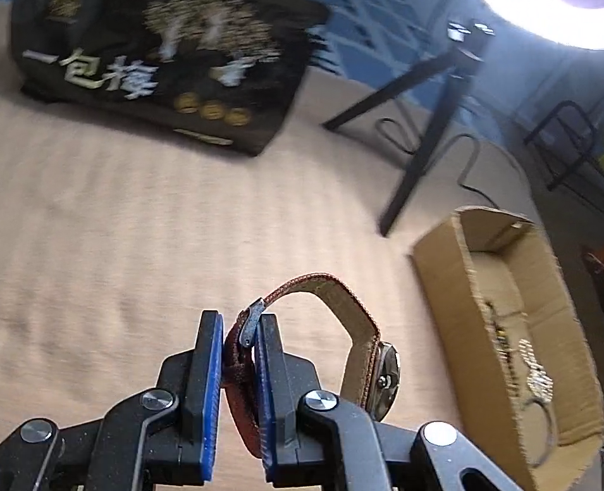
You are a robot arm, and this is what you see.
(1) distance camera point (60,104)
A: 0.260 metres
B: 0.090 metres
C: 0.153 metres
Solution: A
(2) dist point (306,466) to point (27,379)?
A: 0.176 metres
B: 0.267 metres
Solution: A
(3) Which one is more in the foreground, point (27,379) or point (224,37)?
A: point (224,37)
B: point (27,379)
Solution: B
